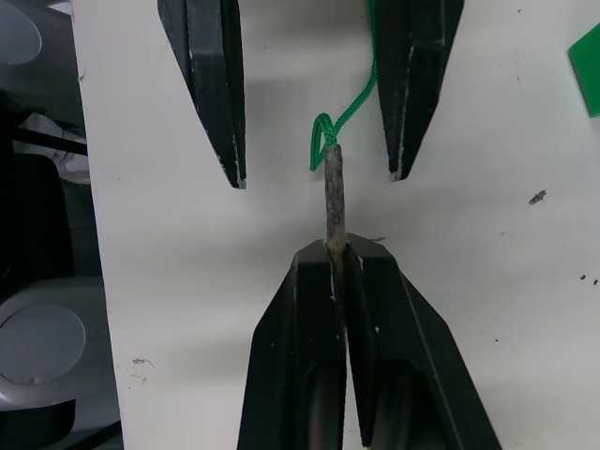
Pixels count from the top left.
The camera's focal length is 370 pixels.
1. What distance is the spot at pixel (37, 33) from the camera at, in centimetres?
roughly 29.7 cm
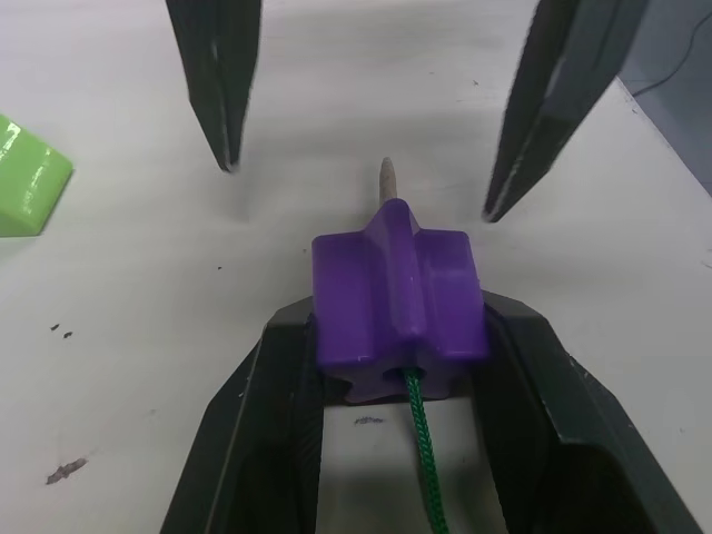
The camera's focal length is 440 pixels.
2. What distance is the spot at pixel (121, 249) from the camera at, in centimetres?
roughly 12.2 cm
